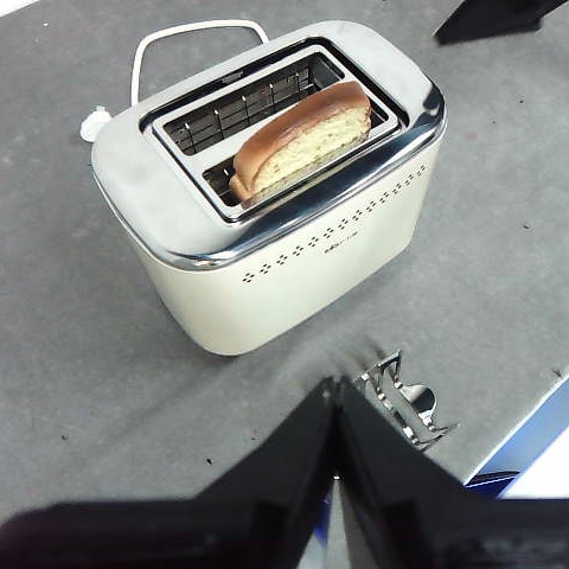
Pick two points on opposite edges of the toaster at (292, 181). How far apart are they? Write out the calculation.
True size ≈ 21.4 cm
Endpoints: (225, 61), (351, 285)
Size in pixels = √((351 − 225)² + (285 − 61)²) = 257 px
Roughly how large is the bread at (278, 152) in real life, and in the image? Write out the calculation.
True size ≈ 10.6 cm
Endpoints: (230, 181), (368, 99)
Size in pixels = √((368 − 230)² + (181 − 99)²) = 161 px
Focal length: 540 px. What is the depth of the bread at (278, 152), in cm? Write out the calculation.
Distance from the camera = focal length × true size ÷ size in pixels = 540 × 10.6 ÷ 161 = 35.6 cm
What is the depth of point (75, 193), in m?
0.571
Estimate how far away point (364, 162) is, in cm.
37.5
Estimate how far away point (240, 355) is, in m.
0.495
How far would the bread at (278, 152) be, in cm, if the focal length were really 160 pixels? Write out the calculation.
Distance from the camera = focal length × true size ÷ size in pixels = 160 × 10.6 ÷ 161 = 10.5 cm
